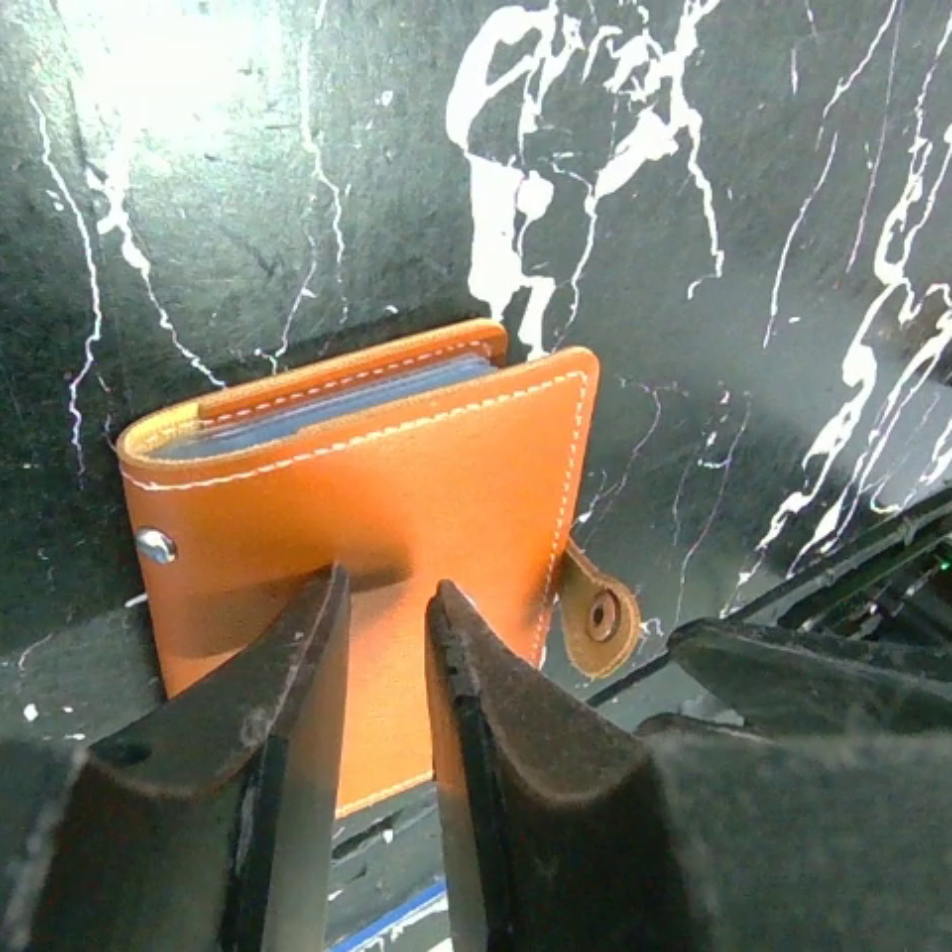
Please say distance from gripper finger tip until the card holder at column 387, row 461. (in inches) 1.0 in
